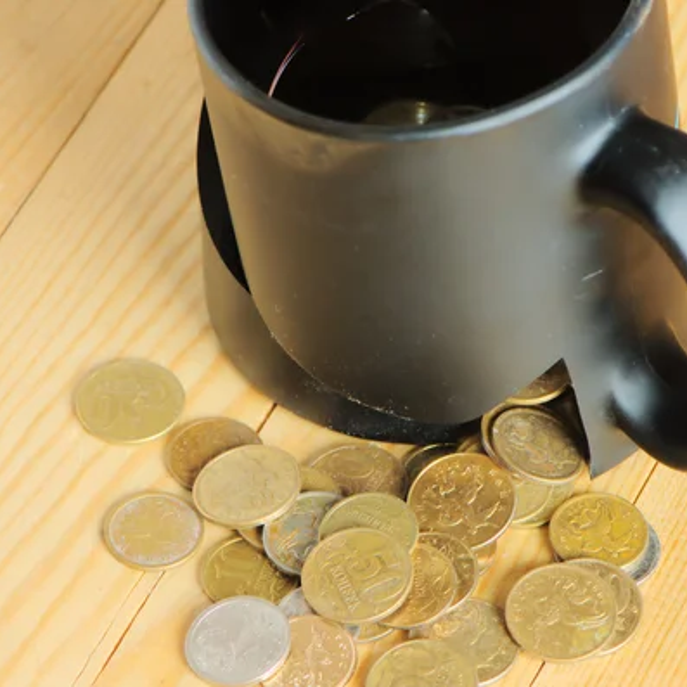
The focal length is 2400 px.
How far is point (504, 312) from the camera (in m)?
0.45
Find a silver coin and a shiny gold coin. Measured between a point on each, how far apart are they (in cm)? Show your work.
Silver coin: at (648, 558), depth: about 49.0 cm
Shiny gold coin: at (357, 577), depth: about 48.2 cm
Difference in the image plane: about 5.9 cm
Depth difference = 49.0 - 48.2 = 0.8 cm
Straight-line distance = sqrt(difference in the image plane^2 + depth difference^2) = sqrt(5.9^2 + 0.8^2) = 6.0 cm
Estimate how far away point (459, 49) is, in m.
0.51
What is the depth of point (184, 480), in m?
0.50
